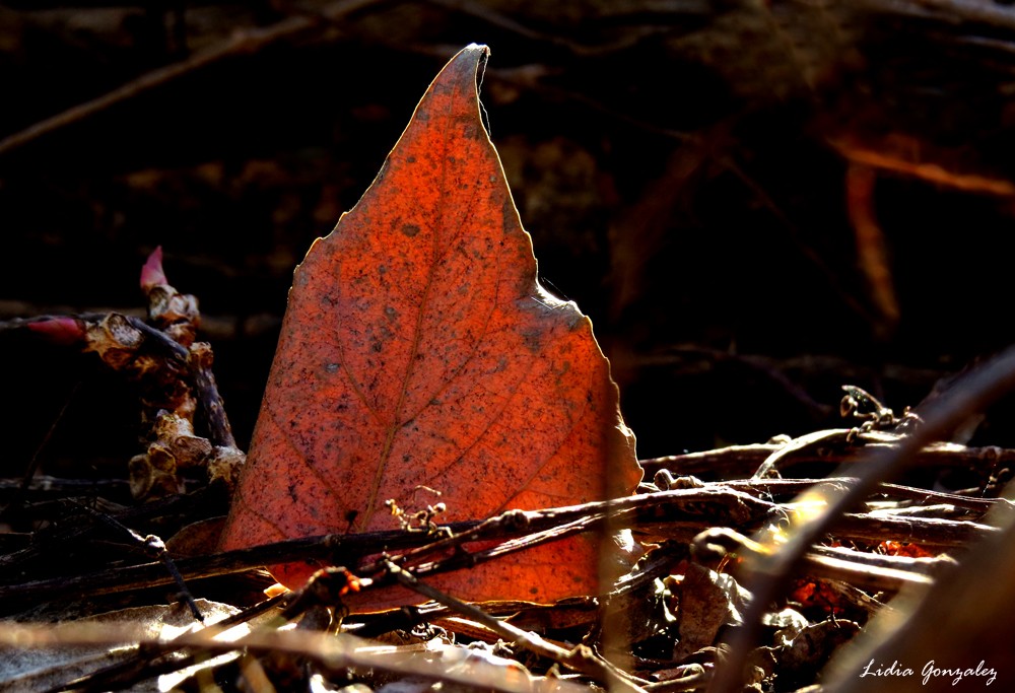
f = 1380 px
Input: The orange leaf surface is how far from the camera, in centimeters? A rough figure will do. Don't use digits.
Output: seventeen centimetres
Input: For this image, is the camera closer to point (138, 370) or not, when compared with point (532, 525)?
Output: no
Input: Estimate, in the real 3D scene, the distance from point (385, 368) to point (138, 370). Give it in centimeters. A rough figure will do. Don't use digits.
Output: four centimetres
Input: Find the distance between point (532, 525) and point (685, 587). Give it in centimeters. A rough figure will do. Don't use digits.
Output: three centimetres
